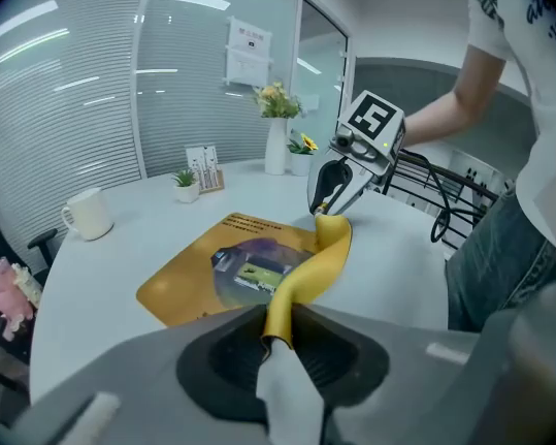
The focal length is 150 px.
Estimate how far from the lens point (154,264) is. Answer in a sentence.
I'd estimate 7.5 inches.
Between the mat @ (238,268) and point (187,150), what's the distance? Tell me briefly.
roughly 14.9 inches
Find the distance between point (336,221) and the camera. Tell me briefly.
About 8.8 inches from the camera.
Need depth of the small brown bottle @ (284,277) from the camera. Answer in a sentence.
I can't find the small brown bottle in this picture.
